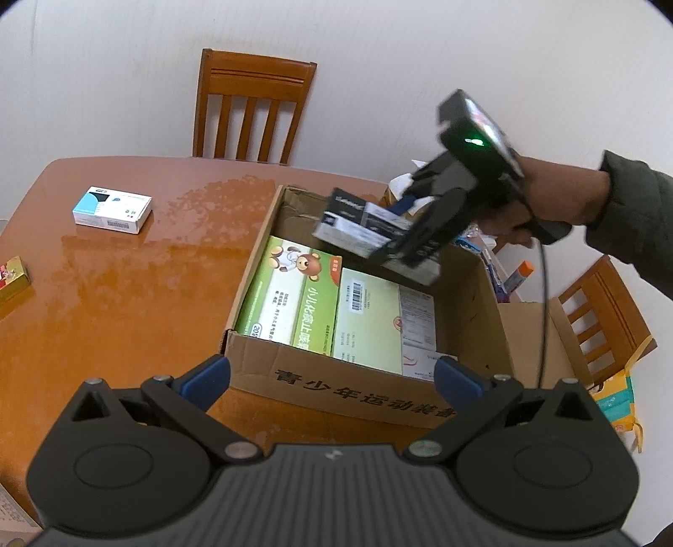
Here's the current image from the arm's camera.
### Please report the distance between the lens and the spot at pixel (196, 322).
Maybe 31.6 cm.

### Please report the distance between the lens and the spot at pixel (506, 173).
Maybe 20.7 cm.

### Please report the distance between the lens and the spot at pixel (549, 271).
Maybe 99.4 cm.

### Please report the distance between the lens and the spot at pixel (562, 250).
Maybe 94.0 cm.

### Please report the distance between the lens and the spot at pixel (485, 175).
Maybe 21.5 cm.

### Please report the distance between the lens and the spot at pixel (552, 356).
Maybe 47.4 cm.

